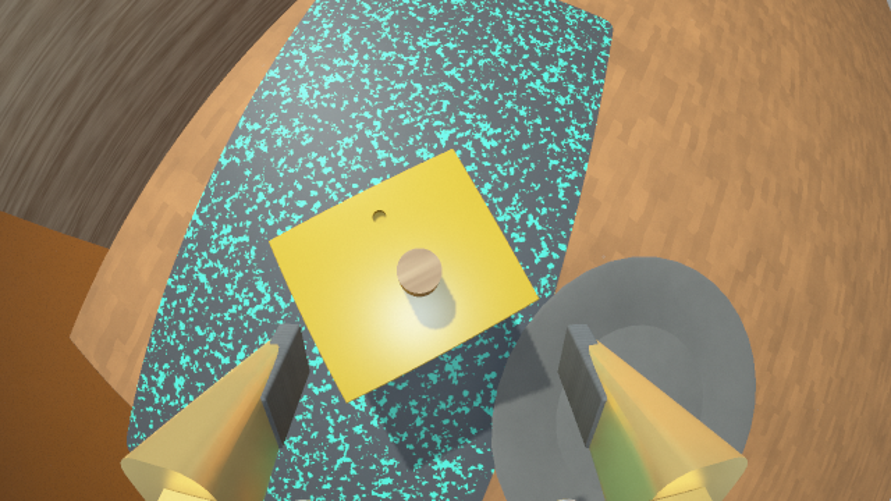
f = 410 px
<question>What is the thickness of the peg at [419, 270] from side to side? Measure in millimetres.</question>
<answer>Around 19 mm</answer>
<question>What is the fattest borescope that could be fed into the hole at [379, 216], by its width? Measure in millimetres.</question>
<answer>Around 7 mm</answer>
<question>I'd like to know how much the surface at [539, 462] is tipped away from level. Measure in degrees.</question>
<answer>Around 20 deg</answer>
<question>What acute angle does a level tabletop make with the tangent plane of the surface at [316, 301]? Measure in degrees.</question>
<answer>Around 0 deg</answer>
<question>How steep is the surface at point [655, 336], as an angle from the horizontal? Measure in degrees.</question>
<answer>Around 0 deg</answer>
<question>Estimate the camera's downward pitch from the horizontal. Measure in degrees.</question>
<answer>Around 78 deg</answer>
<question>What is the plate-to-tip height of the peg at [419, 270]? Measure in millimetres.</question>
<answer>Around 20 mm</answer>
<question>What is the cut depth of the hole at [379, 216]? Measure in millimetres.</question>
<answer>Around 3 mm</answer>
